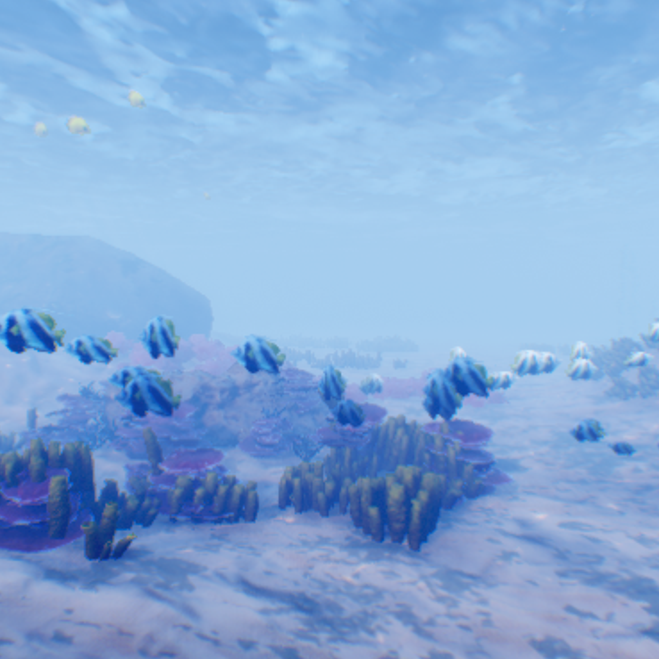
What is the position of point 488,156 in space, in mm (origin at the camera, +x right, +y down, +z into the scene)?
(10174, -11331, 37471)

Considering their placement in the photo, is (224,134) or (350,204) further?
(350,204)

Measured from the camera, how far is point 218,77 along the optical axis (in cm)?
2370

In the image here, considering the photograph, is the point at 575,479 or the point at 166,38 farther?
the point at 166,38

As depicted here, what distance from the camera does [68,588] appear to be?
4.53 m

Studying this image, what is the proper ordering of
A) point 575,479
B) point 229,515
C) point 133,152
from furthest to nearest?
1. point 133,152
2. point 575,479
3. point 229,515

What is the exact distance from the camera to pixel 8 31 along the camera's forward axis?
19.1m

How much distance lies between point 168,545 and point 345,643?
8.27 ft

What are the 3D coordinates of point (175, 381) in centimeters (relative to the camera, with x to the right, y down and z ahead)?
(-352, 115, 1278)

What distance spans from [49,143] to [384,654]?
35.7m

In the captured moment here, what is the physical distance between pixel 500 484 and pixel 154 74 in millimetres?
21468

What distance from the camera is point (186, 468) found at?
7.85 metres

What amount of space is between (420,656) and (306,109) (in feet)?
88.3

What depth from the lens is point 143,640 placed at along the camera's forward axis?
12.6ft

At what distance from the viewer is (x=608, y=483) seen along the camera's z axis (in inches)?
390

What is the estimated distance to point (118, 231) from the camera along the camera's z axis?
71.5 m

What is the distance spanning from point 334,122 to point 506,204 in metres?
30.3

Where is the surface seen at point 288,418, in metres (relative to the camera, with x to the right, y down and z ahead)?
(-0.95, 1.93, 12.59)

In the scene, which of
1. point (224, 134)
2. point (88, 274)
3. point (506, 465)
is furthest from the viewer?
point (224, 134)

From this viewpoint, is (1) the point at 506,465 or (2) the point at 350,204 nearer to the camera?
(1) the point at 506,465

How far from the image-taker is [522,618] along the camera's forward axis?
5.59 m

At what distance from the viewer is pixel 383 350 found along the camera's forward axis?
35770 millimetres

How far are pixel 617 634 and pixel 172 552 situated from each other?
4286mm
